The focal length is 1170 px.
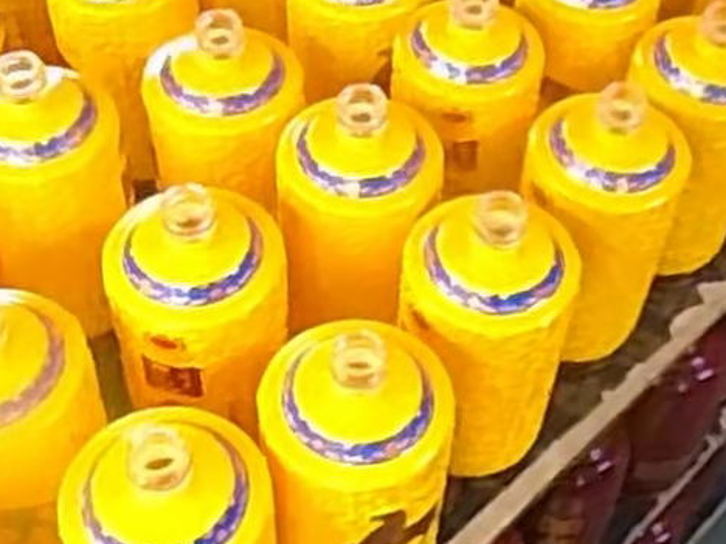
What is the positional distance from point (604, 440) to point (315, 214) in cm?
25.5

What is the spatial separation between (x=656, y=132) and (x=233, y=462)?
0.288 metres

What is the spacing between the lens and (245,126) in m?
0.638

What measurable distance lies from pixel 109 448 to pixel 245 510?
0.204ft

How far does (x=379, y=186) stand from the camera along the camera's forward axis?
60.0 centimetres

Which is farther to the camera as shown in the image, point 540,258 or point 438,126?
point 438,126

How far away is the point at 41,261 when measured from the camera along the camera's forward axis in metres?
0.645

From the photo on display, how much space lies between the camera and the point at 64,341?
0.532 metres

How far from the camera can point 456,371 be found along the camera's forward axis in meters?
0.575

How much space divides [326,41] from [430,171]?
132mm

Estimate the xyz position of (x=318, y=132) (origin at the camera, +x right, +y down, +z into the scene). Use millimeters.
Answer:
(-23, -73, 605)

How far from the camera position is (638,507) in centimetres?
87.0

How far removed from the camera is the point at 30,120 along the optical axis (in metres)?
0.607

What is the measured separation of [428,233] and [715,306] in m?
0.285

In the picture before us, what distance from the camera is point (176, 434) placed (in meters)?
0.470

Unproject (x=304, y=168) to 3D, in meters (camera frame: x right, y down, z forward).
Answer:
(-0.030, -0.054, 0.609)

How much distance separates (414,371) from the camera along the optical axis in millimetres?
516

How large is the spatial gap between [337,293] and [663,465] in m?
0.359

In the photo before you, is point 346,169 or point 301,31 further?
point 301,31

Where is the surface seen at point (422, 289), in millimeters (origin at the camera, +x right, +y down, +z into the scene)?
(29, 8, 562)
